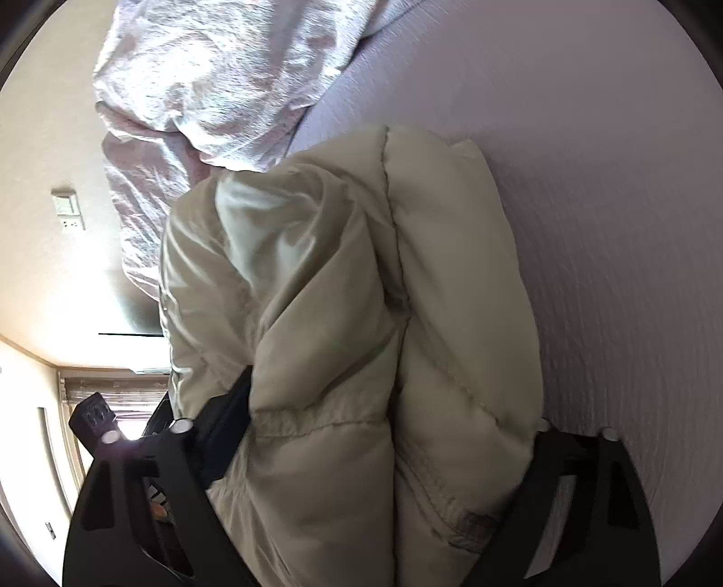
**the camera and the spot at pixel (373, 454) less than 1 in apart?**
No.

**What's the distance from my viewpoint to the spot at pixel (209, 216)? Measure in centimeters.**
Depth: 10.4 cm.

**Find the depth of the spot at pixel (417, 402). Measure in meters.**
The camera is 0.077 m from the spot at pixel (417, 402).

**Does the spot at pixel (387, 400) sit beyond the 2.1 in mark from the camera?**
Yes.

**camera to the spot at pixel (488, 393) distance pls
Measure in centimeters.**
6.7 cm.

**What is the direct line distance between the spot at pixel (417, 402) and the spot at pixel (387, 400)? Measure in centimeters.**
The distance is about 1.0 cm.

